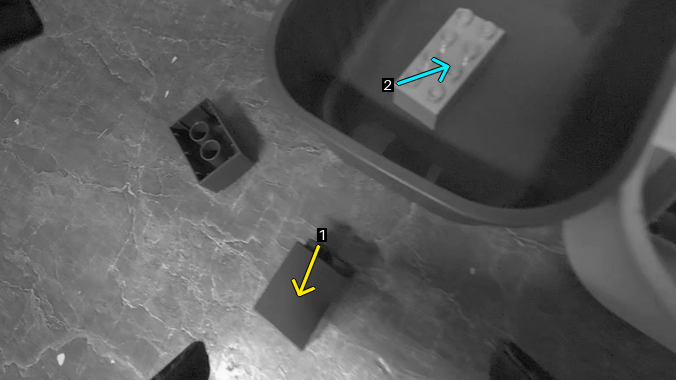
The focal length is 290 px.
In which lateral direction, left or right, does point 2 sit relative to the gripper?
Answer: right
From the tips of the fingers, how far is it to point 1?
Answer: 55 mm
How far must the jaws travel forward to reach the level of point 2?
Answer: 119 mm
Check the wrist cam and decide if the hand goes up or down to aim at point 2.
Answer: up
